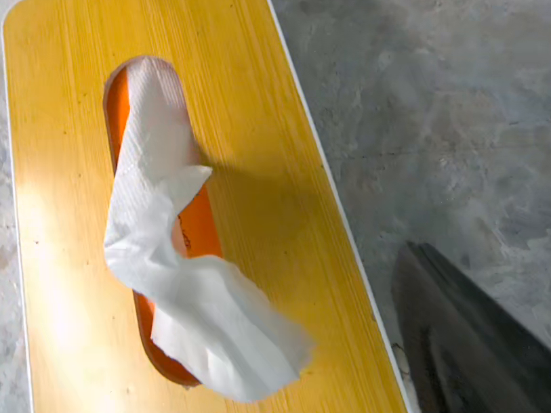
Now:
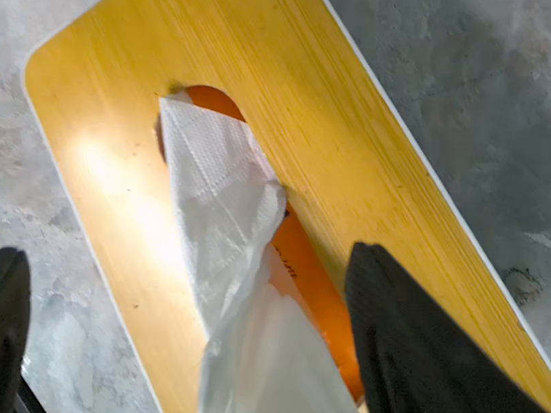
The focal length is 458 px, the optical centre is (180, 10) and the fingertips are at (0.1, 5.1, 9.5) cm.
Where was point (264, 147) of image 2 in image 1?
[195, 121]
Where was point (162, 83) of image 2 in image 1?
[122, 49]
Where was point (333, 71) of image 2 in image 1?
[266, 71]
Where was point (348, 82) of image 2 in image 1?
[276, 83]
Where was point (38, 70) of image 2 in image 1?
[19, 16]
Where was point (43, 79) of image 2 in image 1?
[21, 24]
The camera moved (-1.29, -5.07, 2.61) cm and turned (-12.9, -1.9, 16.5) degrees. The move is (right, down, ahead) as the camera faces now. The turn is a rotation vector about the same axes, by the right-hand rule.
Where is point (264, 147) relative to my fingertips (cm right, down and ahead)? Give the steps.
Match in image 1: (195, 121)
Lens distortion: small
Corrected for the turn = (195, 121) rotated by (12.9, 1.9, -16.5) degrees = (225, 7)
Shift in y = 7 - 147 = -140 px
Pixels from centre = 7 - 10 = -3 px
Depth = (focal length × move down - pixels from centre × move ahead) / shift = (458 × (-5.07) - (-3) × 2.61) / (-140) = (-2322.06 - (-7.83)) / (-140) = -2314.23 / (-140) = 16.5 cm
Right of the camera ≈ 3.0 cm
Down from the camera ≈ 4.6 cm
From the fingertips = (right, down, depth) - fingertips = (3.0, 4.6, 16.5) - (0.1, 5.1, 9.5) = (2.9, -0.5, 7.0) cm
Is that point where the fingertips would close? no
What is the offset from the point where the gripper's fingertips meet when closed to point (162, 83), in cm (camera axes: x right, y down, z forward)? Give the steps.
Match in image 1: (122, 49)
Lens distortion: small
Corrected for the turn = (122, 49) rotated by (12.9, 1.9, -16.5) degrees = (136, -40)
Shift in y = -40 - 83 = -123 px
Pixels from centre = -40 - 10 = -50 px
Depth = (focal length × move down - pixels from centre × move ahead) / shift = (458 × (-5.07) - (-50) × 2.61) / (-123) = (-2322.06 - (-130.5)) / (-123) = -2191.56 / (-123) = 17.8 cm
Right of the camera = (x - centre x) × depth / focal length = (162 - 180) × 17.8 / 458 = -0.7 cm
Down from the camera = (y - centre y) × depth / focal length = (83 - 10) × 17.8 / 458 = 2.8 cm
From the fingertips = (right, down, depth) - fingertips = (-0.7, 2.8, 17.8) - (0.1, 5.1, 9.5) = (-0.8, -2.3, 8.3) cm
Is that point where the fingertips would close? no
